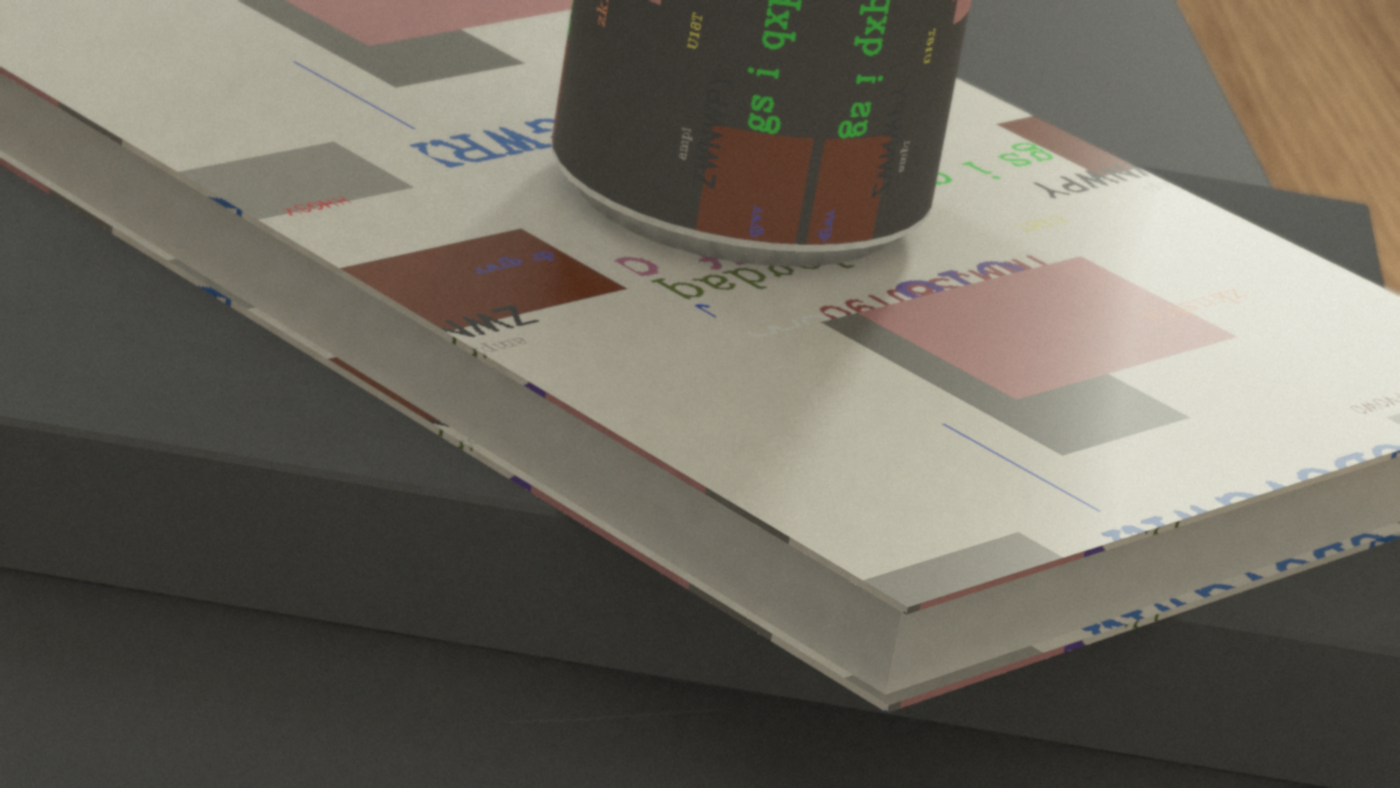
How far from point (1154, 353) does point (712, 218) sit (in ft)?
0.200

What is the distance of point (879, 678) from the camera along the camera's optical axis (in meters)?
0.534

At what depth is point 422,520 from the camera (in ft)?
1.863

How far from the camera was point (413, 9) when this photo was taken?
2.230 feet

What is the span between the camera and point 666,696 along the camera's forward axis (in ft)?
1.876

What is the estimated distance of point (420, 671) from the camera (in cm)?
56.8

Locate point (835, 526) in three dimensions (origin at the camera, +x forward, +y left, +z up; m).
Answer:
(0.542, -0.016, -0.016)

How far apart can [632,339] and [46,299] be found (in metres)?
0.079

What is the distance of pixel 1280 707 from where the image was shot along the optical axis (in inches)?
22.49

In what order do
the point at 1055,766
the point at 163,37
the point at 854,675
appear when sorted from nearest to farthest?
1. the point at 854,675
2. the point at 1055,766
3. the point at 163,37

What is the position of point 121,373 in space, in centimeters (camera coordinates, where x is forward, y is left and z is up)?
(58.3, 7.4, 0.3)

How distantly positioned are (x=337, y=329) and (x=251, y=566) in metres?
0.038

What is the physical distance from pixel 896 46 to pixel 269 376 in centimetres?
9.2

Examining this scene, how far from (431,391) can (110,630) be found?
0.052 meters

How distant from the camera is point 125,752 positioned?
539 mm

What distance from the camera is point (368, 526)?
569 mm

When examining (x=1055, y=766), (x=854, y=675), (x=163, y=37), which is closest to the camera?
(x=854, y=675)

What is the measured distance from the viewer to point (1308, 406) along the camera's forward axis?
597 mm

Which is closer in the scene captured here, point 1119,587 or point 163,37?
point 1119,587

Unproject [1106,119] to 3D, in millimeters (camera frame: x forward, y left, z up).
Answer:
(785, -70, 47)

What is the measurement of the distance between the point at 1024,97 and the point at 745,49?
7.92 inches

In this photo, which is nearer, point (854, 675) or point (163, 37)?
point (854, 675)

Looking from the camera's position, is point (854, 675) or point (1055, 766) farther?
point (1055, 766)
